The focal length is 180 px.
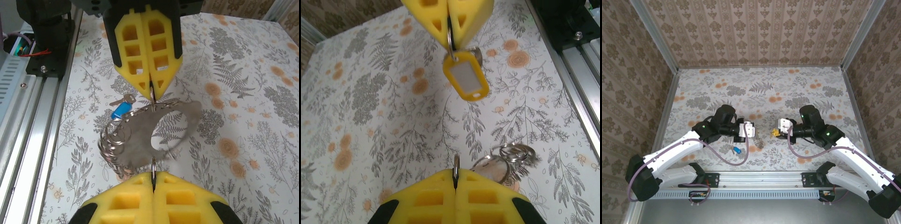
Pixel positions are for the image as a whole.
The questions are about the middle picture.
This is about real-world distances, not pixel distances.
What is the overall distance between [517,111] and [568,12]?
0.207m

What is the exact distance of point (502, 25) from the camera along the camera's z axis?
0.386m

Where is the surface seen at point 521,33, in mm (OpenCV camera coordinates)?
(138, -157, 359)

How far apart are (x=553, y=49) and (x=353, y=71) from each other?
1.623 ft

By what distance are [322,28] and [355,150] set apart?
59.6cm

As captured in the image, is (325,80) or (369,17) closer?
(325,80)

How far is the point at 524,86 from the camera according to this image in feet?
1.002

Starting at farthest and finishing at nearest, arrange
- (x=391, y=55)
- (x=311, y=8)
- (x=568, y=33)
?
(x=311, y=8)
(x=391, y=55)
(x=568, y=33)

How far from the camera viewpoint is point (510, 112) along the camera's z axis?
293 millimetres

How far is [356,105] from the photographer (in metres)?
0.436

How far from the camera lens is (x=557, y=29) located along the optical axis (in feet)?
1.055

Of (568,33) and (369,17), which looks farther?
(369,17)

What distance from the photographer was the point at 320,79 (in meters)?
0.552

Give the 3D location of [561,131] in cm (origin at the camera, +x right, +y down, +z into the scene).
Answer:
(15.4, 2.8, 25.5)

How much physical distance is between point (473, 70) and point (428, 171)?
0.752 feet

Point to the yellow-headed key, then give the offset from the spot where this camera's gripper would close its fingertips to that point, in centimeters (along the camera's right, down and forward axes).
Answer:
(465, 77), offset (0.7, -5.6, 2.1)

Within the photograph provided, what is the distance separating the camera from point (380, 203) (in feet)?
0.989

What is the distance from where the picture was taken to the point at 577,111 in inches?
10.19
